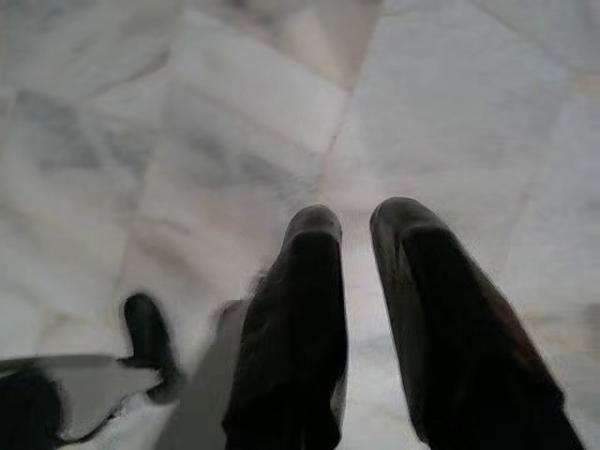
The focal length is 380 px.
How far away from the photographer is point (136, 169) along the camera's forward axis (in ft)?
2.129

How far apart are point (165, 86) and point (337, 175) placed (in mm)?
330

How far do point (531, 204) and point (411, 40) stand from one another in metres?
0.335

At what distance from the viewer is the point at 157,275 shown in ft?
2.140

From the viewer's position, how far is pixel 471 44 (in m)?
0.621

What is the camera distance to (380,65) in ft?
2.054

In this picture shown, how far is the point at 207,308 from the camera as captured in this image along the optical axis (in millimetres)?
650

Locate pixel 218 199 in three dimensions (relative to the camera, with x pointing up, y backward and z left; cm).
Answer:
(3.7, -64.4, 14.3)

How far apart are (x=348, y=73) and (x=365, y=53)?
42mm

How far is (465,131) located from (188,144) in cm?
46.1

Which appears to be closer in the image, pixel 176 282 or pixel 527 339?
pixel 527 339

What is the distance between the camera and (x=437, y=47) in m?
0.622

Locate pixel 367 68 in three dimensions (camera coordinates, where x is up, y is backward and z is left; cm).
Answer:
(25.1, -62.7, -10.5)

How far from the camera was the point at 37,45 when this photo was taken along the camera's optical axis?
29.20 inches

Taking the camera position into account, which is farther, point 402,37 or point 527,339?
point 402,37

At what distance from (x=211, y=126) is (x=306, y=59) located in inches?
7.60

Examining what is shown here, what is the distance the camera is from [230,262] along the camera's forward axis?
2.120 ft

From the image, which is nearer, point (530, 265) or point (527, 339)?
point (527, 339)

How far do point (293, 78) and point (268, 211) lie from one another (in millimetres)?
226

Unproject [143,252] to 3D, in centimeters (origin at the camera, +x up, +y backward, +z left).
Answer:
(-5.4, -65.2, 27.4)

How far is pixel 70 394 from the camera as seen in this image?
38.0 centimetres
